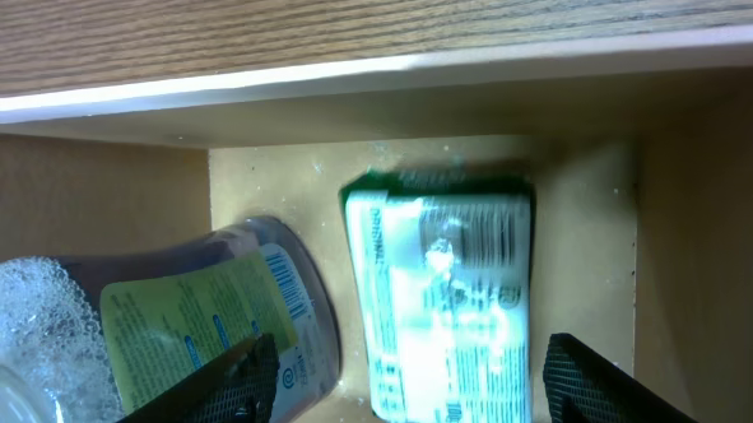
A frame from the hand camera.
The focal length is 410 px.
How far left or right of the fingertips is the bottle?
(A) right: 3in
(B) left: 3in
(B)

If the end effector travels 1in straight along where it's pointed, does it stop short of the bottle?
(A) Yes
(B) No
(B)

